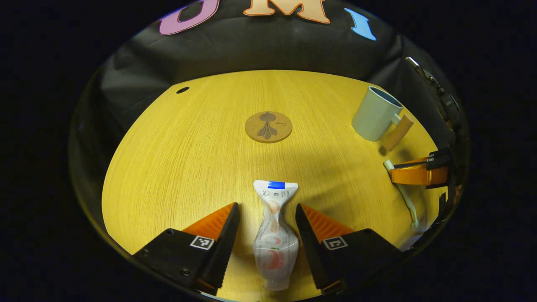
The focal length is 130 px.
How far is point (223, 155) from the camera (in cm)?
18.2
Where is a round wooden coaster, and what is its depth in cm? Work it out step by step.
Pixel: (269, 126)
Edges: (245, 126), (292, 126)
Span in the image = 292 − 245 = 47 px
Actual span ≈ 7.6 cm
Depth = focal length × actual span / span in the image = 130 × 7.6 / 47 = 21.0 cm
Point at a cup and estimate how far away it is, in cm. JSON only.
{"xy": [366, 127], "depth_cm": 18.8}
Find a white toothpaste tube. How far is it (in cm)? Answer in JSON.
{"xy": [277, 240], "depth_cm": 10.0}
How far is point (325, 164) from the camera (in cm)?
17.2
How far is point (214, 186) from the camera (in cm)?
15.4
